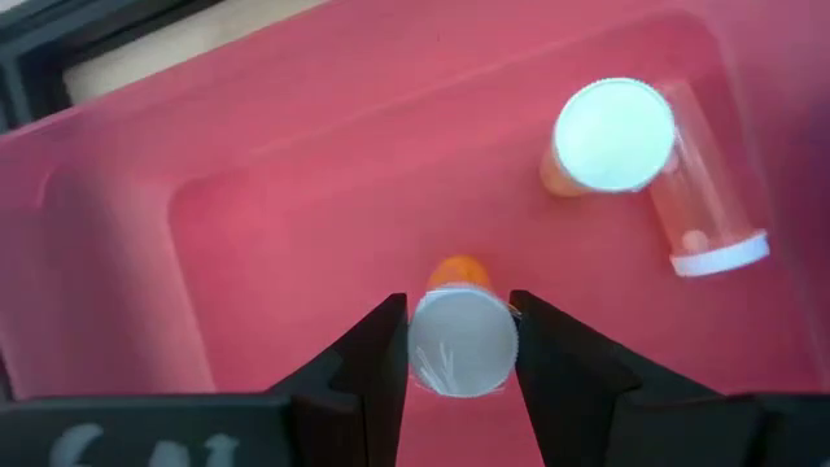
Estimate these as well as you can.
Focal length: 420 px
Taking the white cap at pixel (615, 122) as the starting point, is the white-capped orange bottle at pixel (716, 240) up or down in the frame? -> down
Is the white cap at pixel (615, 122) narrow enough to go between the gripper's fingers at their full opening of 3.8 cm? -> yes
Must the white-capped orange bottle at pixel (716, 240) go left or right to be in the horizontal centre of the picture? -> left
